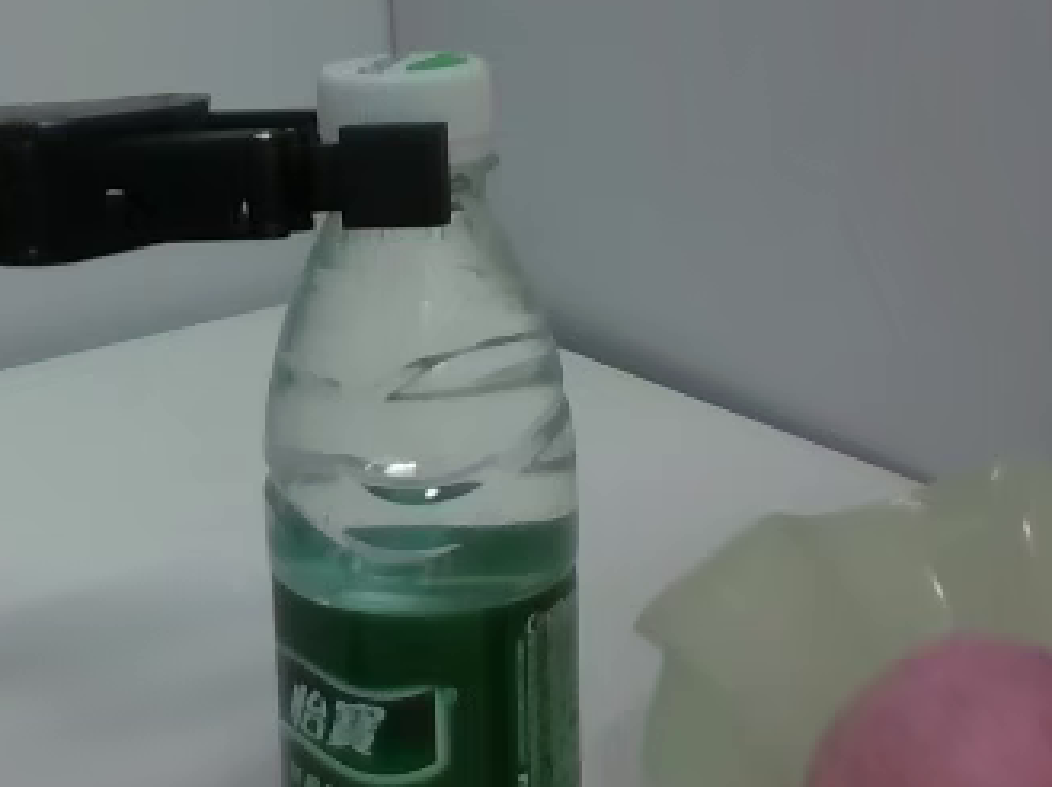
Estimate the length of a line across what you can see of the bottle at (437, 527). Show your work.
Actual span ≈ 5.6 cm
Endpoints: (270, 531), (574, 525)
Span in the image = √((574 − 270)² + (531 − 525)²) = 304 px
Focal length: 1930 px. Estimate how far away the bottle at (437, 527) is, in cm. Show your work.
Distance = focal length × actual span / span in the image = 1930 × 5.6 / 304 = 35.6 cm
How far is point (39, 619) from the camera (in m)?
0.56
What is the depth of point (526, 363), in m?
0.35
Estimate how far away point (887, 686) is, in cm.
36.1
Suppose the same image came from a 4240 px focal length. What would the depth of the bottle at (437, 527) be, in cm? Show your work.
Distance = focal length × actual span / span in the image = 4240 × 5.6 / 304 = 78.1 cm
